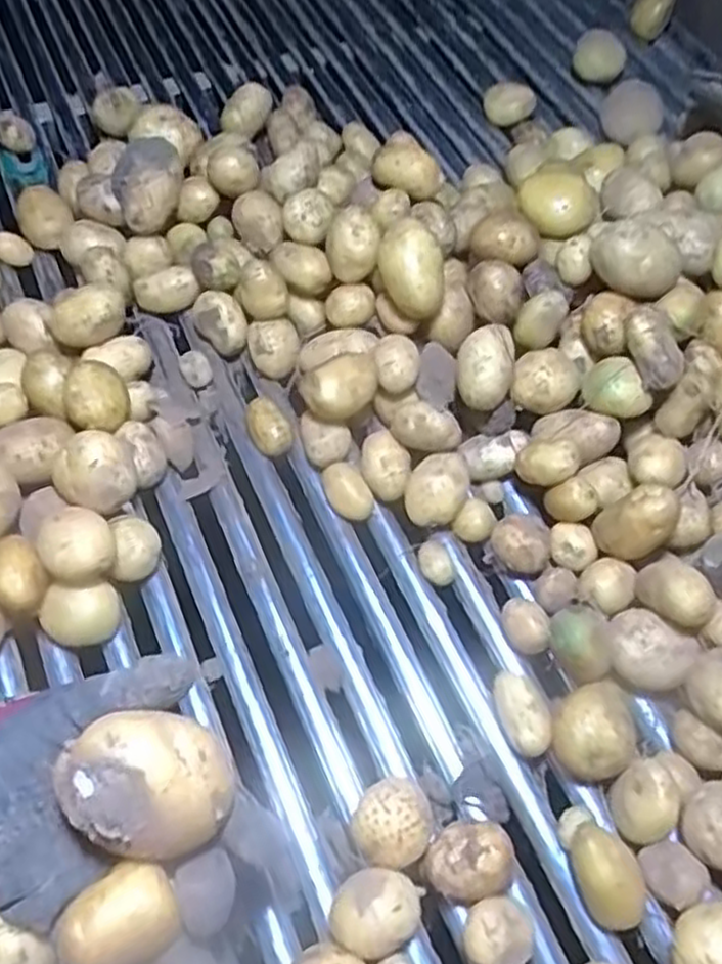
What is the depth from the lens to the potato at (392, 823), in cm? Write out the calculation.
Edge pixels: (392, 777), (392, 870)
True span across the view ≈ 4.9 cm
Span in the image = 870 − 777 = 93 px
Focal length ≈ 760 px
Distance = focal length × true span ÷ span in the image = 760 × 4.9 ÷ 93 = 40.0 cm
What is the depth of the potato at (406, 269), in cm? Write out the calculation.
Edge pixels: (408, 217), (414, 321)
True span across the view ≈ 6.8 cm
Span in the image = √((414 − 408)² + (321 − 217)²) = 104 px
Distance = focal length × true span ÷ span in the image = 760 × 6.8 ÷ 104 = 49.7 cm
